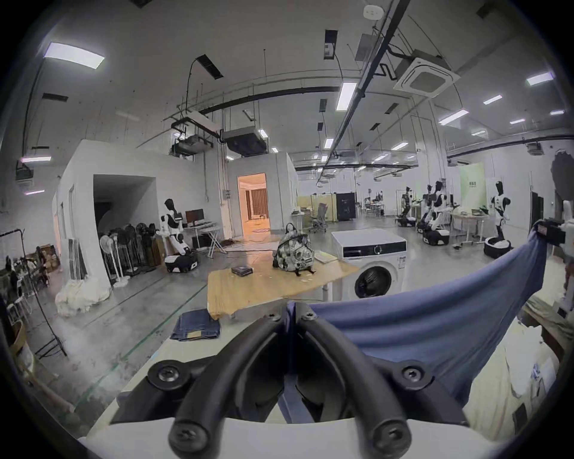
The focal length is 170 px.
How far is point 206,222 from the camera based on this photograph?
17.796 ft

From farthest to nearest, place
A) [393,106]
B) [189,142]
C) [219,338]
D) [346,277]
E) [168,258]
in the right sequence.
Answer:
[393,106] → [189,142] → [168,258] → [346,277] → [219,338]

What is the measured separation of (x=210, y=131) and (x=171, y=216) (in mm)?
3090

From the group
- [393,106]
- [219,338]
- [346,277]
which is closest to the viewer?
[219,338]

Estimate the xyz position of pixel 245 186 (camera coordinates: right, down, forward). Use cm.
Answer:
(-168.6, -179.9, 667.4)

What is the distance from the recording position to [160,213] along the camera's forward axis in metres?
3.82

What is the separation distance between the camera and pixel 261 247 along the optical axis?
4583 millimetres

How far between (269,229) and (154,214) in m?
4.13

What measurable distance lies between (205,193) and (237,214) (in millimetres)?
1456

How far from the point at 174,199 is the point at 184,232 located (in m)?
1.08

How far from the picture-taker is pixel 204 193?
5.59m

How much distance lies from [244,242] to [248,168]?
9.377ft

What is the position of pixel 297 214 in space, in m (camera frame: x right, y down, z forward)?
(0.382, -0.565, 6.235)

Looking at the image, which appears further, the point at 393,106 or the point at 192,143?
the point at 393,106

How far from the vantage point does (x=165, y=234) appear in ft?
9.49

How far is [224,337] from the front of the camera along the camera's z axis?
72.4 centimetres

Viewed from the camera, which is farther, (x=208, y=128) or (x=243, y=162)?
(x=243, y=162)

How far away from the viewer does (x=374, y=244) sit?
1229 millimetres

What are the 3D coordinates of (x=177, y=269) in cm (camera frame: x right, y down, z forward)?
(-227.3, 82.2, 300.0)

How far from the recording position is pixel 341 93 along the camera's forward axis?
2.67 meters

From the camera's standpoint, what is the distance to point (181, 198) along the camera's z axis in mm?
4702

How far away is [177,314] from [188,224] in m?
3.69

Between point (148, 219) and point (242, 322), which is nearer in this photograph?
point (242, 322)
